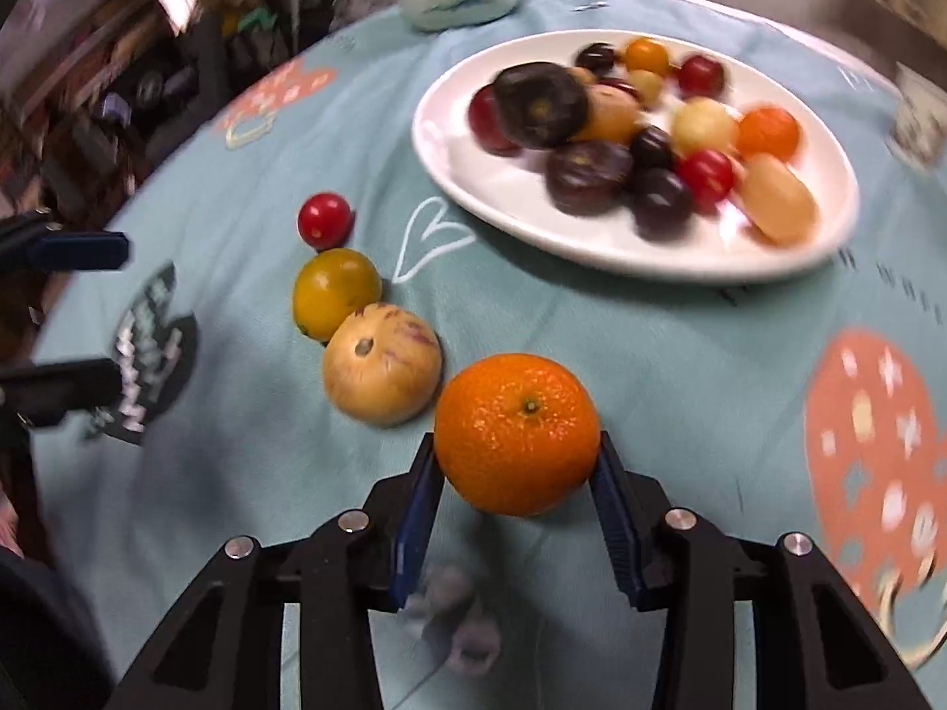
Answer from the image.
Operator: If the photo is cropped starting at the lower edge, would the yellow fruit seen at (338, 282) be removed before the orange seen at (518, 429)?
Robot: no
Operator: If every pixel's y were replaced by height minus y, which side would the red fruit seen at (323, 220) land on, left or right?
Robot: left
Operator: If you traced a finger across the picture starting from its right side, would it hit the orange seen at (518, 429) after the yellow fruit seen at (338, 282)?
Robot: no
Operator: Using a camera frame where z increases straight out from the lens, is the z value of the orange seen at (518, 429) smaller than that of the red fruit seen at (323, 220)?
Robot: yes
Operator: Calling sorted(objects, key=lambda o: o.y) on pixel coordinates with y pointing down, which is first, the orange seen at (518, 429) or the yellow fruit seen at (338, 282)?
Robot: the yellow fruit
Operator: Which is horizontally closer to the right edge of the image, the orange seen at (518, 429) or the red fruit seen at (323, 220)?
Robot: the orange
